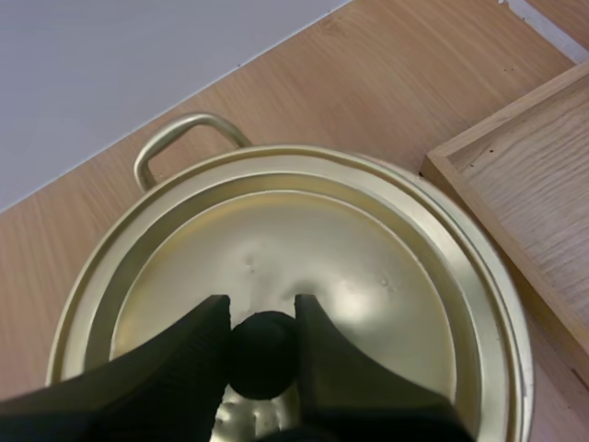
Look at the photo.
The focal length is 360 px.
How far back is the surface at (x=423, y=17) relative to the surface at (x=298, y=225), as seen by the camera?
4.4 inches
How far back is the surface at (x=444, y=339) relative to the surface at (x=155, y=397), as seen by the camera?
2.6 inches
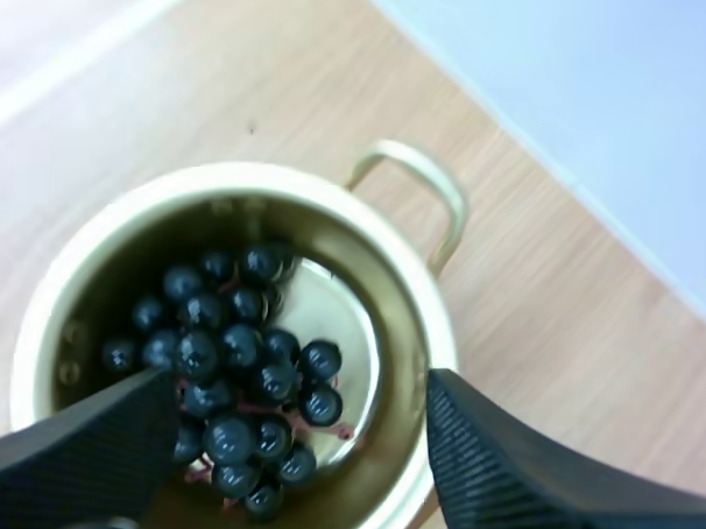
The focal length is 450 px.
How far back is the surface at (x=308, y=6) relative to the grapes at pixel (x=239, y=376), as seen by the camera?
4.0 inches
How far back is the surface at (x=193, y=34) relative to the surface at (x=171, y=231), as seen by the camera?
3.4 inches
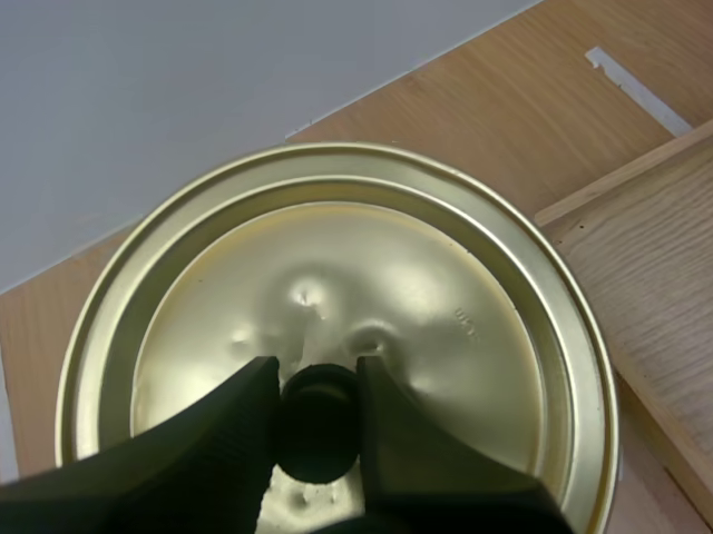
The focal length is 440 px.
How far back is the surface at (x=664, y=441) relative to the shiny lid at pixel (x=423, y=300), as seen by the camera?
1.8 inches
